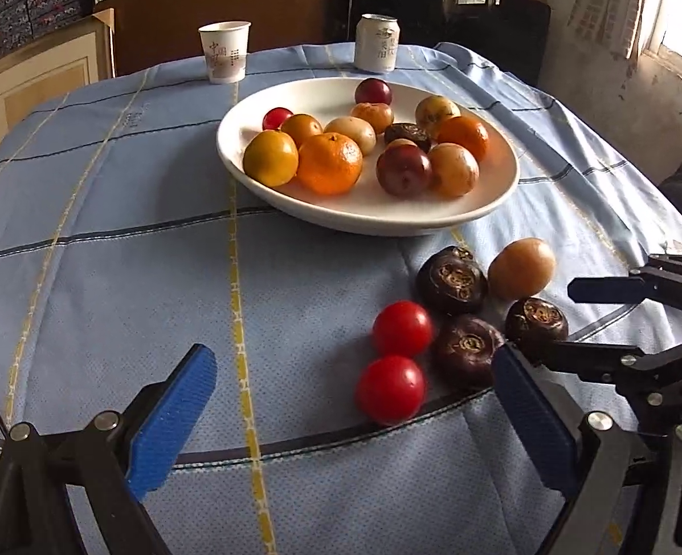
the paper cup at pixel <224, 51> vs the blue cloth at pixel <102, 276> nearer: blue cloth
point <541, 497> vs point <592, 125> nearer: point <541, 497>
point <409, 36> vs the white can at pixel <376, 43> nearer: white can at pixel <376, 43>
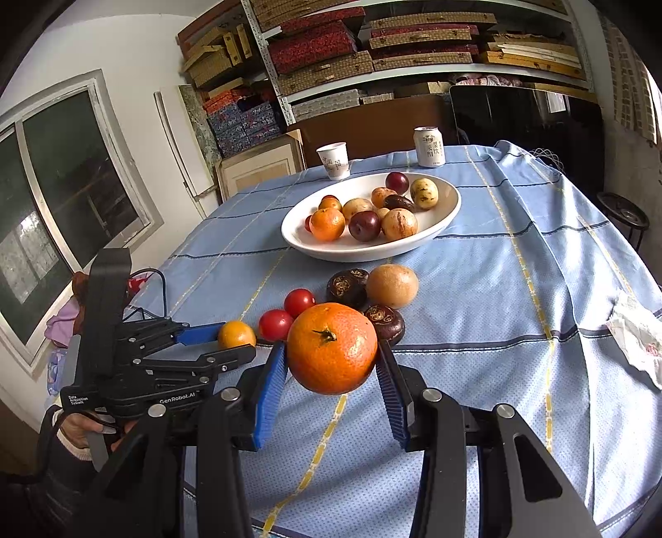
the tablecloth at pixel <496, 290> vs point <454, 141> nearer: tablecloth at pixel <496, 290>
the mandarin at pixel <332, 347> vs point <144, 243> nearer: mandarin at pixel <332, 347>
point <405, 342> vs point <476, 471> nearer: point <476, 471>
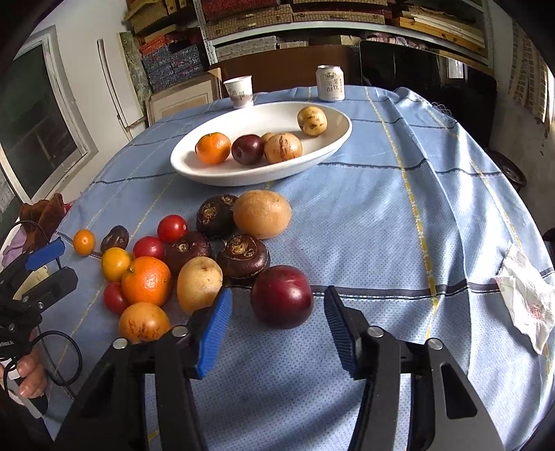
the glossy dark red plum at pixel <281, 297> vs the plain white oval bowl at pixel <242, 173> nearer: glossy dark red plum
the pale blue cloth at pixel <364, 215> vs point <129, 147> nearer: pale blue cloth at pixel <364, 215>
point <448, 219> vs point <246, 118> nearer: point <448, 219>
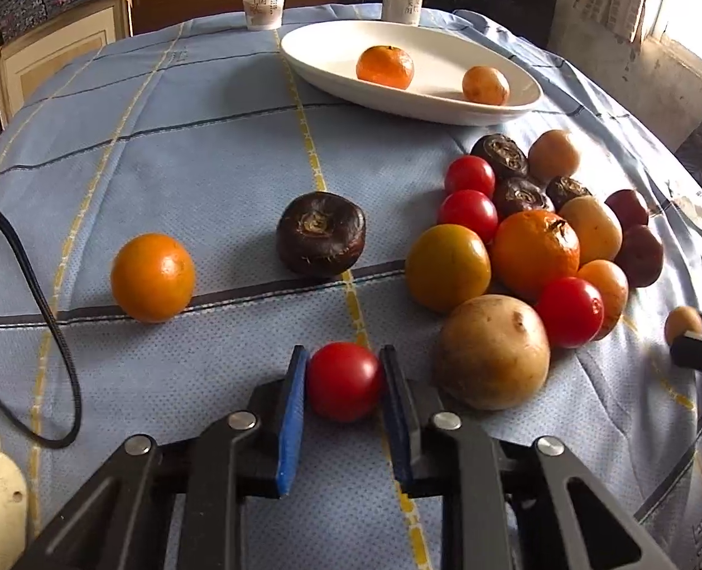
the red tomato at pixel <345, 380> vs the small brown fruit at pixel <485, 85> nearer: red tomato
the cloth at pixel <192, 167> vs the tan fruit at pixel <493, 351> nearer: tan fruit
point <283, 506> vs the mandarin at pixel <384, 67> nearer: point <283, 506>
